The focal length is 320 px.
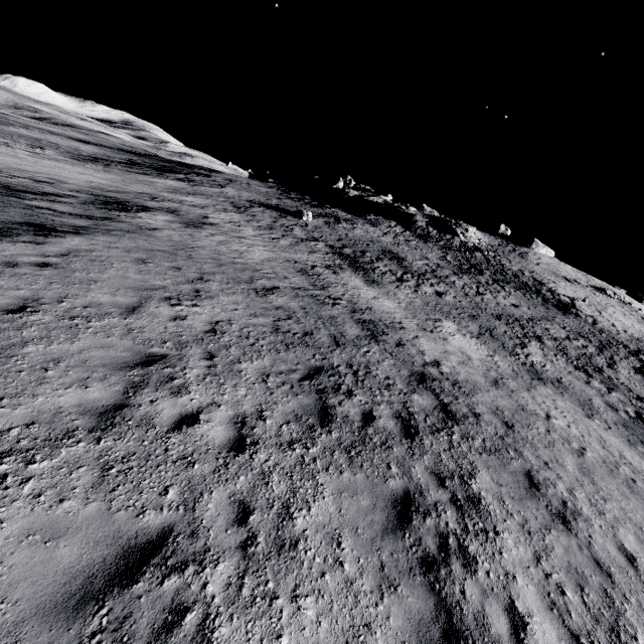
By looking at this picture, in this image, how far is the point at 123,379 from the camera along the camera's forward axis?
20.1 feet

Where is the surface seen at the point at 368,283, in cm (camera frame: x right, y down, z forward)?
(320, -265, 2202)

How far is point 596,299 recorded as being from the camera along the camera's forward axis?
39.9 m

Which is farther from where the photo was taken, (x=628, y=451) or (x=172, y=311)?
(x=628, y=451)

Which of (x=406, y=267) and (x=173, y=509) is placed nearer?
(x=173, y=509)

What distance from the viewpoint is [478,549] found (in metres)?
5.39

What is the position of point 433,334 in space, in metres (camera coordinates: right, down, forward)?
(5.60, 0.63, 16.22)

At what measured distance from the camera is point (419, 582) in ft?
15.0

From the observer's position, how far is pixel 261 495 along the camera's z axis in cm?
493

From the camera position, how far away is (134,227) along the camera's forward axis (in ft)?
51.1

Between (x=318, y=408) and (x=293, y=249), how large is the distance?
1792 centimetres

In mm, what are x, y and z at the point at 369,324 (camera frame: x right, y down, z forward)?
(2089, 110, 14070)

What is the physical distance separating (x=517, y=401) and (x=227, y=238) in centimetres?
1740

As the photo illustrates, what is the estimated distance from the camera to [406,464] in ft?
22.1

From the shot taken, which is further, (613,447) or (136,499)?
(613,447)

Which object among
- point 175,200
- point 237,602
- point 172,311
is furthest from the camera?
point 175,200

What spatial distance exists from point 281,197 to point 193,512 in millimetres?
48454

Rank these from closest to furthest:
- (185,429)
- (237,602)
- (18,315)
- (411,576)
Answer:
(237,602), (411,576), (185,429), (18,315)

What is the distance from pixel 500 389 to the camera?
12.4 m

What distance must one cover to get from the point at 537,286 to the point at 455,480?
126 ft

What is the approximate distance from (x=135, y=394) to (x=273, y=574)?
3830 mm

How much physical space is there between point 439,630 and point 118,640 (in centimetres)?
370

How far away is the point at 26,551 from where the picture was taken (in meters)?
3.35
